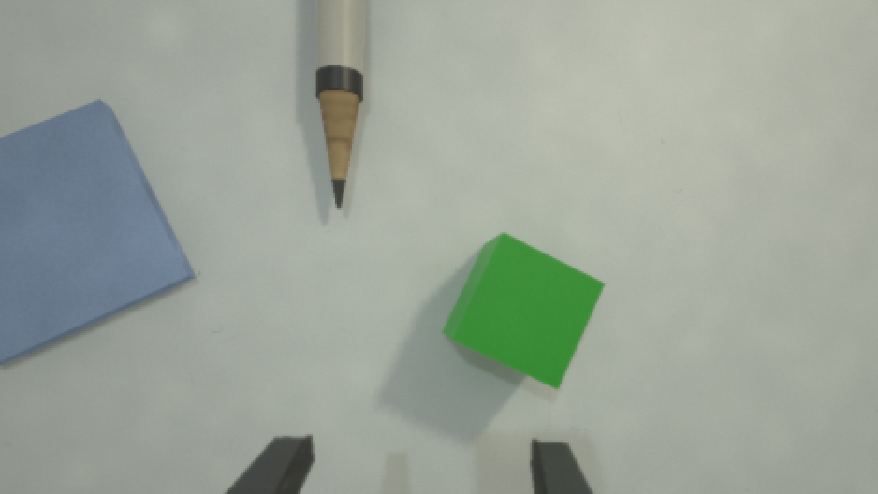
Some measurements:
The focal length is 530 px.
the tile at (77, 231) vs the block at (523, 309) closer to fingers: the block
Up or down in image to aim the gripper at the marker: up
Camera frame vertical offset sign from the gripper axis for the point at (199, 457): down
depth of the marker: 0.174 metres
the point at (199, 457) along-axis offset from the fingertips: 0.062 metres
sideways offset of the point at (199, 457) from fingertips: left by 0.081 metres
